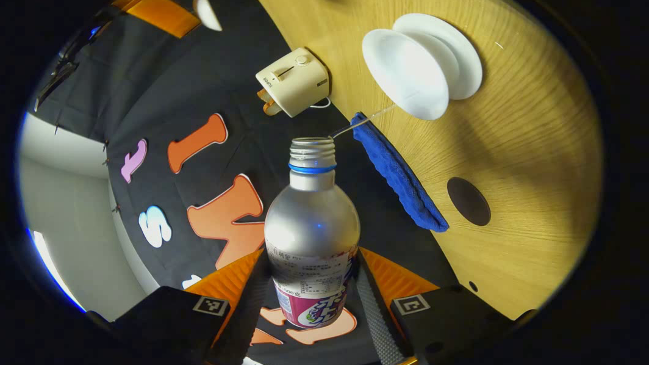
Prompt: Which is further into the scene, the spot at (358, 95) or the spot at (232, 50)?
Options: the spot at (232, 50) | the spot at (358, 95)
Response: the spot at (232, 50)

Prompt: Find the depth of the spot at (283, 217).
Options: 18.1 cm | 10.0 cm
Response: 10.0 cm

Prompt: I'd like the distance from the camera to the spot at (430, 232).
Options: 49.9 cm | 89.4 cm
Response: 49.9 cm

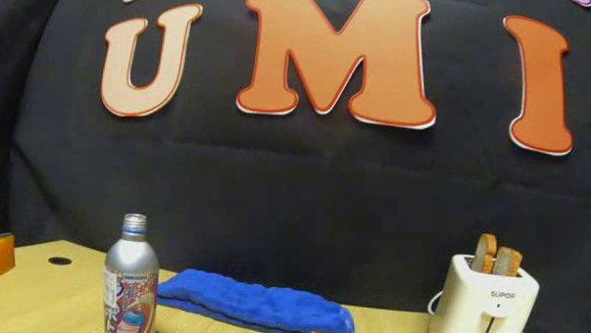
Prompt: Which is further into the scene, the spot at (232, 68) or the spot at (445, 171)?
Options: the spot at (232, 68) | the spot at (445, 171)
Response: the spot at (232, 68)

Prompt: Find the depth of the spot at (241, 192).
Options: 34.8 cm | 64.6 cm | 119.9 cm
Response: 64.6 cm

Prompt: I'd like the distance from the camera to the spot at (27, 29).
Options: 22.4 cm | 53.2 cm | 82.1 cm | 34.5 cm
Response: 82.1 cm

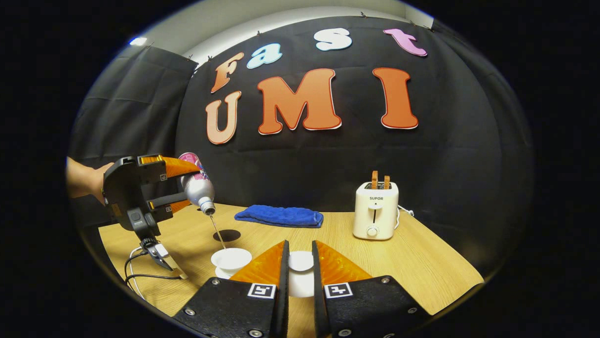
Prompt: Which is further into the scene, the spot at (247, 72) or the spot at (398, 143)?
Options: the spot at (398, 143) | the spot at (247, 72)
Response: the spot at (247, 72)

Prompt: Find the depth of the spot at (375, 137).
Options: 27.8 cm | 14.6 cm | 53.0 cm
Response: 53.0 cm

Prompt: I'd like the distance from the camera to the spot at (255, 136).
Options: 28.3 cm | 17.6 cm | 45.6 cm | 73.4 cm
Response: 73.4 cm

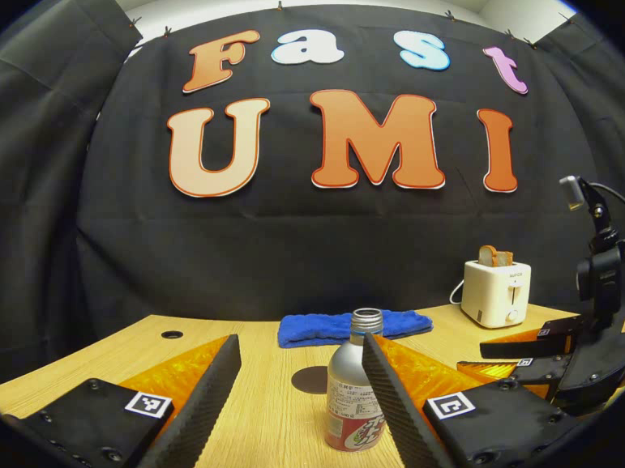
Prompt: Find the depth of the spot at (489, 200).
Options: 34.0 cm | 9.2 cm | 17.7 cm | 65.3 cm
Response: 65.3 cm

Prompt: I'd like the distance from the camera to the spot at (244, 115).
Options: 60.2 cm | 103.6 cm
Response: 60.2 cm

